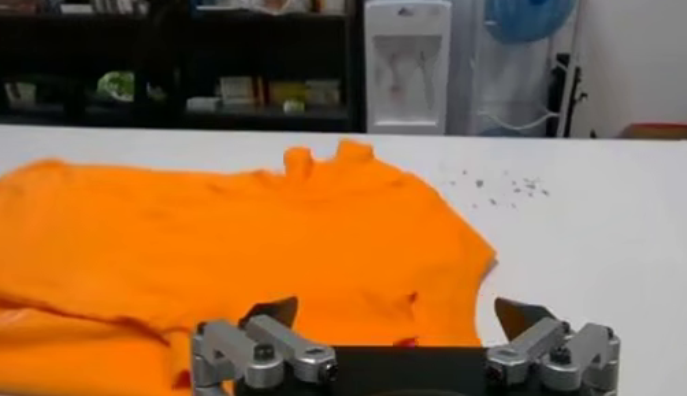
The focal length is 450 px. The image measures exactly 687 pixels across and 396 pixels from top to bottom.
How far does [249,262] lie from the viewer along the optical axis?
37.9cm

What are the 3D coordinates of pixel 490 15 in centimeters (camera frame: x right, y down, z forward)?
(49.6, -61.2, 147.0)

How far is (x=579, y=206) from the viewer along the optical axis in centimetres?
43.1

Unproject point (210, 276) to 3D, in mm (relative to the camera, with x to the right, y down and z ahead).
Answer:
(-105, 62, 364)

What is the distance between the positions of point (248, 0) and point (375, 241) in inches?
56.91

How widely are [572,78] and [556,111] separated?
0.30 meters

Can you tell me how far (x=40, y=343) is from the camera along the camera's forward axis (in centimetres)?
30.6

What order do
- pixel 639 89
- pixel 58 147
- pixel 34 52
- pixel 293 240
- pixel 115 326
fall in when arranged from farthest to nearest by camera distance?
pixel 34 52
pixel 639 89
pixel 58 147
pixel 293 240
pixel 115 326

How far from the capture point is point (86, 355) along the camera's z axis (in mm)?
294

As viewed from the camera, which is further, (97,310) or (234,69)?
(234,69)

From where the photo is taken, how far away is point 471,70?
1824 mm

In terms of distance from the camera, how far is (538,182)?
1.579ft

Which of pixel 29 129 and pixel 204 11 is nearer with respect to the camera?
pixel 29 129

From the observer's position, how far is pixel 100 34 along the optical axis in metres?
1.97

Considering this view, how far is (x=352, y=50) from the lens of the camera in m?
1.69

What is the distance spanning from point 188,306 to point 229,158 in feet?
0.93

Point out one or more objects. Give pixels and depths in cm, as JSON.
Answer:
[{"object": "T-shirt", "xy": [208, 247], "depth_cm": 40.1}]

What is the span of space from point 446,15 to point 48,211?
1348mm
